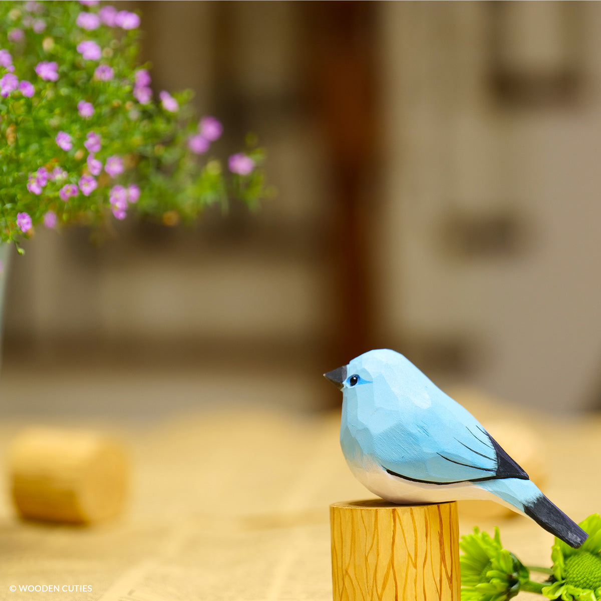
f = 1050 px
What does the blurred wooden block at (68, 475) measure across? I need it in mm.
Close to 63 mm.

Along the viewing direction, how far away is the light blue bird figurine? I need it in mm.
Estimated at 345 mm.

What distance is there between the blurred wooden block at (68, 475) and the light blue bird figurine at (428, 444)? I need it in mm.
Somewhere around 257 mm.

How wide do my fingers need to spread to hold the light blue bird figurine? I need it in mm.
About 39 mm across.

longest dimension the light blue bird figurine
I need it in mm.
It measures roughly 102 mm.

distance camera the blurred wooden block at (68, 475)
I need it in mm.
540 mm, roughly.

